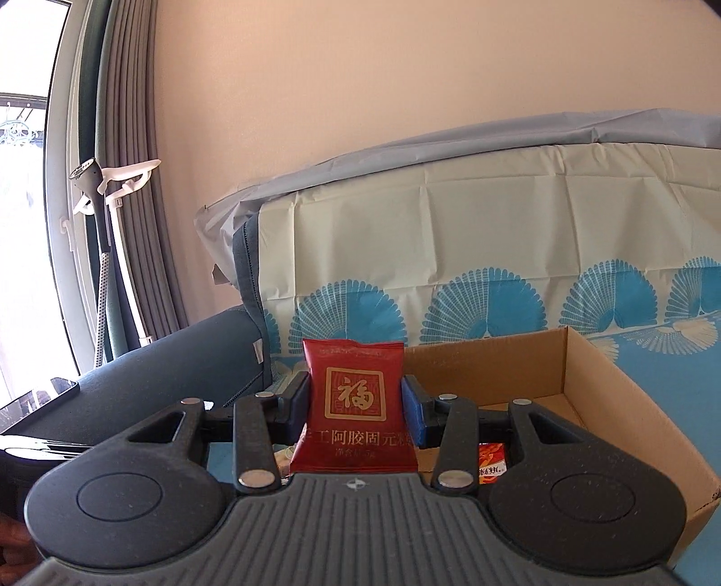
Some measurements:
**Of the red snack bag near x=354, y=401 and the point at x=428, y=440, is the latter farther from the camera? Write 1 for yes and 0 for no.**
0

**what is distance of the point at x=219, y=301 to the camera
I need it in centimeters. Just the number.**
107.1

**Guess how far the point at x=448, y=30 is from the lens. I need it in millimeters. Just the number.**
709

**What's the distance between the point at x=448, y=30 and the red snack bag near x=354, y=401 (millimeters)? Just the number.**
1047

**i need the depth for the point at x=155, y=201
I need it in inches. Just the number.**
39.8

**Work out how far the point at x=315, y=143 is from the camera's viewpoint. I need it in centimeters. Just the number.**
87.8

